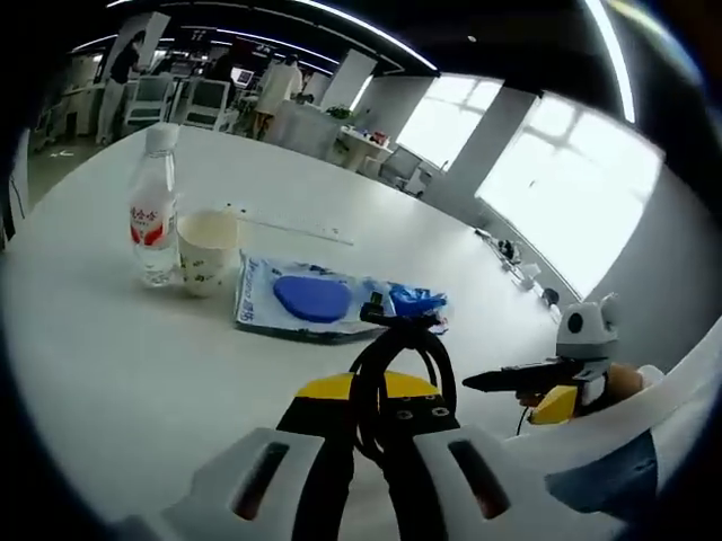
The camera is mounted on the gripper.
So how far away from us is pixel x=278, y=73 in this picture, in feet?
Roughly 5.5 feet
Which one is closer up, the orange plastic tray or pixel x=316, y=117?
I don't see the orange plastic tray anywhere in the frame.
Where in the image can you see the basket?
I can't tell, because I don't see any basket.
